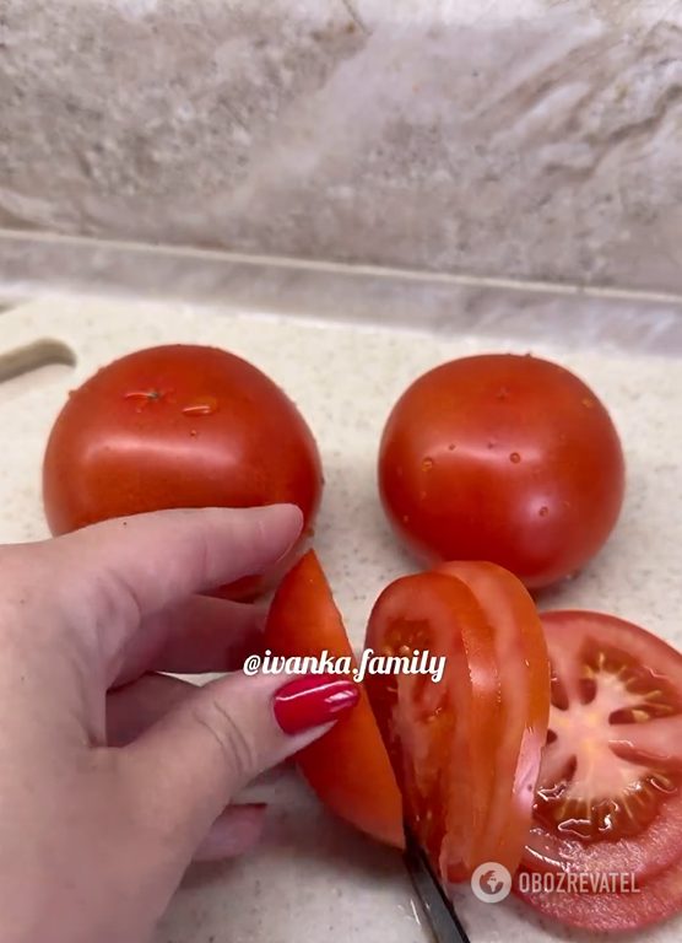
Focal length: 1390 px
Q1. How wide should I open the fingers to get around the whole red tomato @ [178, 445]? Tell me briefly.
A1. Measured across, the whole red tomato @ [178, 445] comes to 0.071 m.

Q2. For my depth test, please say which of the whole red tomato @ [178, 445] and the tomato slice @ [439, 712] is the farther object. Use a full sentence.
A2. Comparing the whole red tomato @ [178, 445] with the tomato slice @ [439, 712], the object at greater depth is the whole red tomato.

